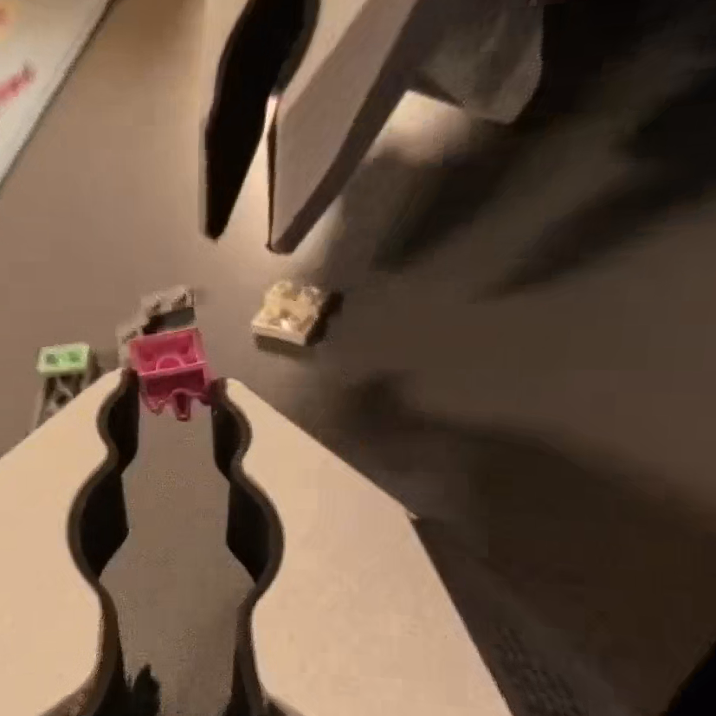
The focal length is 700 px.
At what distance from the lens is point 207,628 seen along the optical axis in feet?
0.498

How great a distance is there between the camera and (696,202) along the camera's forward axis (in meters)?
0.198

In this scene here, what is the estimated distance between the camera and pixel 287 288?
197 millimetres

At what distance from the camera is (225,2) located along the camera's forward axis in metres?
0.167

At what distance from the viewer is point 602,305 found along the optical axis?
186 mm

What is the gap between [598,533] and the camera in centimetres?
15.5

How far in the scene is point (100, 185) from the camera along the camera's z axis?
0.243 metres
